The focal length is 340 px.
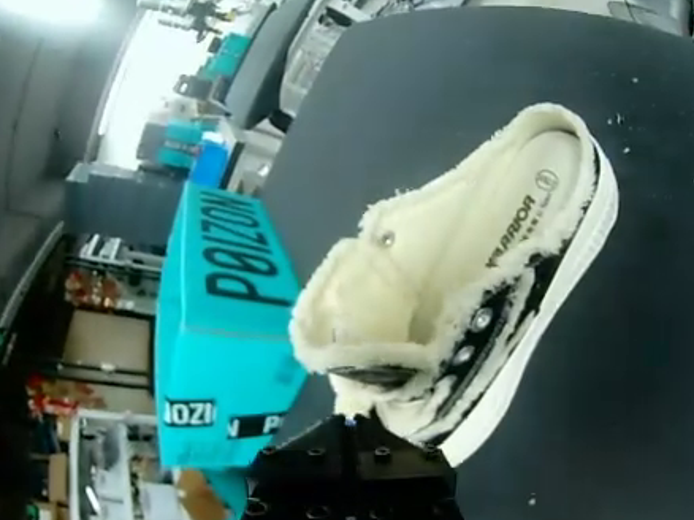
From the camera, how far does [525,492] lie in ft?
0.480

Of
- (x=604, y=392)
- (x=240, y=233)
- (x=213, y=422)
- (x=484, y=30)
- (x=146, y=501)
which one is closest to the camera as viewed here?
(x=604, y=392)

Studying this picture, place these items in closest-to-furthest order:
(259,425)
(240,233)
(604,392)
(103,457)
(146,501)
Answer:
(604,392) < (259,425) < (240,233) < (146,501) < (103,457)

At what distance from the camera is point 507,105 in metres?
0.226

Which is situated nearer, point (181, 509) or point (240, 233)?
point (240, 233)

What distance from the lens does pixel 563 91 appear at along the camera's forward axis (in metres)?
0.185

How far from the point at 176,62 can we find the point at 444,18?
16.561ft

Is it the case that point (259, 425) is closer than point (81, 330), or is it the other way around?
point (259, 425)

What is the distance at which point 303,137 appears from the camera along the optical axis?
0.550m

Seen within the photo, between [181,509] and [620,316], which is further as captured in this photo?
[181,509]

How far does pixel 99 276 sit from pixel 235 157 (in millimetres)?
3103

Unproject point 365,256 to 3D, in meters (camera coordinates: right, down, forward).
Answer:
(0.009, -0.002, 0.161)

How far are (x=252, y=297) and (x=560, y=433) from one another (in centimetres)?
31.5

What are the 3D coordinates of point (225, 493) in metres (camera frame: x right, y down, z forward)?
(-0.568, 1.054, 1.189)

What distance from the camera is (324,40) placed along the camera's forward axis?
222.4 cm

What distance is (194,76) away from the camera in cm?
401.7

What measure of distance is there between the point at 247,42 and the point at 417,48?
253.1cm

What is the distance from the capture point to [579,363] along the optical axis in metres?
0.149

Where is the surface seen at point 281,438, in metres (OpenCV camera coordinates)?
(-0.089, 0.234, 0.394)

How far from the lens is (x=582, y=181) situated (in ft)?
0.416

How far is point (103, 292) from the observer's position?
10.199 feet

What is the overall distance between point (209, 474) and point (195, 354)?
4.679 ft

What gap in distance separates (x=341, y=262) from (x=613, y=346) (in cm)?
15.4
